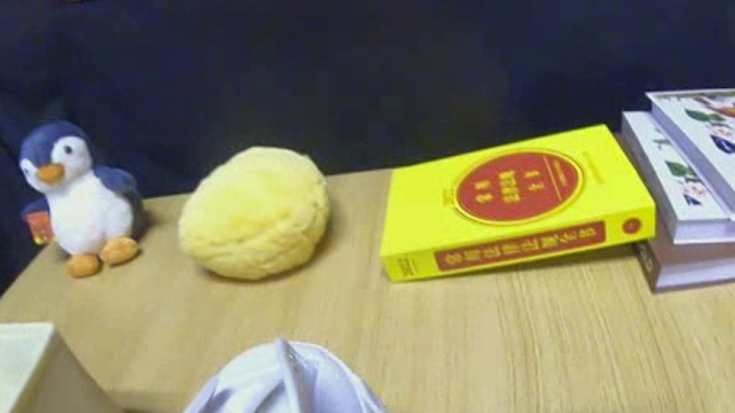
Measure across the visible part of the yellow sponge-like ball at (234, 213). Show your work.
True size ≈ 16.2 cm
Edges: (179, 213), (330, 213)
Size in pixels = 330 − 179 = 151 px
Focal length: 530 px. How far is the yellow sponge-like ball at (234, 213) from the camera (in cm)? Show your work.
Depth = focal length × true size / size in pixels = 530 × 16.2 / 151 = 56.9 cm
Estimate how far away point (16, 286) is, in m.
0.718
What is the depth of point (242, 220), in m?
0.535
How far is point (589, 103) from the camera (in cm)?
61.3
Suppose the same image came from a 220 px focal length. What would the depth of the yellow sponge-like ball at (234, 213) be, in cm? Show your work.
Depth = focal length × true size / size in pixels = 220 × 16.2 / 151 = 23.6 cm
